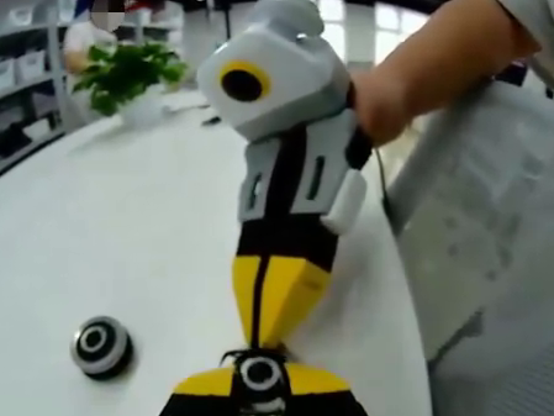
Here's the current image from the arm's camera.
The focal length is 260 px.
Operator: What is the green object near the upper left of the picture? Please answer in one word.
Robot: Plant
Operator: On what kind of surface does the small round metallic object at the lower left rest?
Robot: A white tabletop
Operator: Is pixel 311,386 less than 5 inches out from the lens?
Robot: Yes
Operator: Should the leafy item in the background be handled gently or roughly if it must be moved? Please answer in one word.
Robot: Gently
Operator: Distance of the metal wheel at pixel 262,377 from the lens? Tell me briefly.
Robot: Roughly 4.3 inches.
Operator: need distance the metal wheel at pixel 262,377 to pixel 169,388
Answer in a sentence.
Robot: The distance is about 2.2 inches.
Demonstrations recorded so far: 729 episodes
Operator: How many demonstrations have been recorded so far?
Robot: 729 episodes
